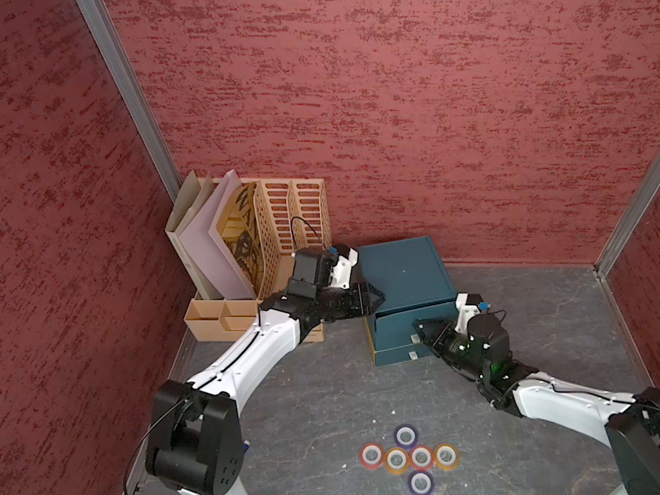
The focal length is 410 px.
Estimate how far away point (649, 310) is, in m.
1.06
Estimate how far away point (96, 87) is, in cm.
78.5
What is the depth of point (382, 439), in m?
0.90
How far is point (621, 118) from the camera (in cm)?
92.3
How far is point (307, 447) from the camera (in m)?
0.89
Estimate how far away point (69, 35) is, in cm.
71.8
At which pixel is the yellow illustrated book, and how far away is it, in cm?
(239, 228), 100.6 cm
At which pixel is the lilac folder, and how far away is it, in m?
(215, 276), 0.977 m
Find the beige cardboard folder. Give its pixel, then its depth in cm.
(193, 192), 97.8 cm
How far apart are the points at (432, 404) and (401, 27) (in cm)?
78.3
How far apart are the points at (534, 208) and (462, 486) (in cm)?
73.6
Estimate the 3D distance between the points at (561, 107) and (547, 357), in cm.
58.7
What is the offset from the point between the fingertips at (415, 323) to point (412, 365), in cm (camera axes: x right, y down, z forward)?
0.0, 11.0, 14.0
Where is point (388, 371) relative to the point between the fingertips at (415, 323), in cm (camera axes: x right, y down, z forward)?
-5.8, 12.5, 13.0
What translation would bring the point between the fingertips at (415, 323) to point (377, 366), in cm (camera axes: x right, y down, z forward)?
-8.5, 11.3, 13.2
